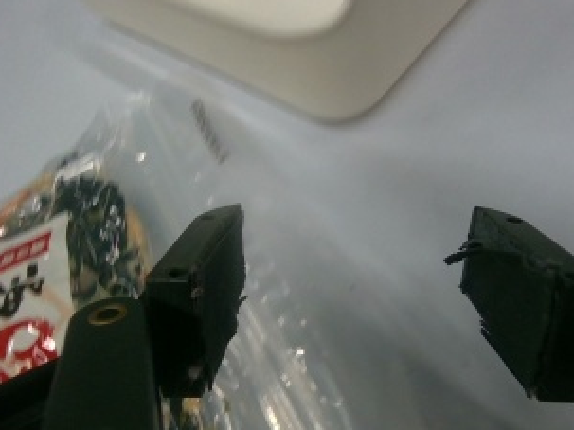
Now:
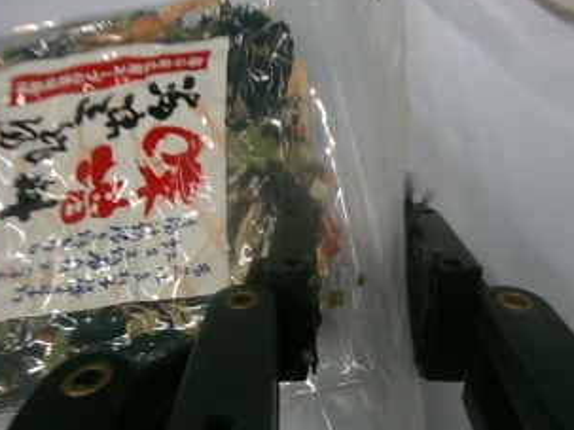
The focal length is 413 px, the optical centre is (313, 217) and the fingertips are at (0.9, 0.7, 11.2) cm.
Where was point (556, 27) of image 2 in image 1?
[316, 133]
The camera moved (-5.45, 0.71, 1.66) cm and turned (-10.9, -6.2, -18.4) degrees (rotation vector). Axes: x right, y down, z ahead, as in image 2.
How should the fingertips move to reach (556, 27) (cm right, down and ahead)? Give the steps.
Match in image 1: (316, 133)
Lens distortion: small
With the camera's turn undone = (316, 133) rotated by (10.9, 6.2, 18.4) degrees = (403, 60)
Shift in x = 403 − 556 = -153 px
Pixels from centre = 403 − 313 = 90 px
Depth = (focal length × move right − pixels from centre × move ahead) / shift = (413 × (-5.45) − 90 × 1.66) / (-153) = (-2250.85 − 149.4) / (-153) = -2400.25 / (-153) = 15.7 cm
Right of the camera = (x − centre x) × depth / focal length = (556 − 313) × 15.7 / 413 = 9.2 cm
Down from the camera = (y − centre y) × depth / focal length = (27 − 217) × 15.7 / 413 = -7.2 cm
From the fingertips = (right, down, depth) − fingertips = (9.2, -7.2, 15.7) − (0.9, 0.7, 11.2) = (8.3, -7.9, 4.5) cm
Would the fingertips close on that exact spot? no
